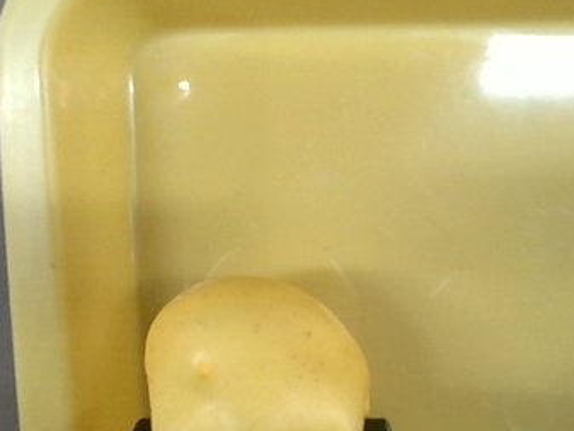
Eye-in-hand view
From the viewpoint of this photo, point x=234, y=157 is 19 centimetres away.
From the look of it, the potato @ x=256, y=406 is 13 centimetres from the camera.
From where the picture was taken, point x=225, y=57 is about 19 centimetres away.
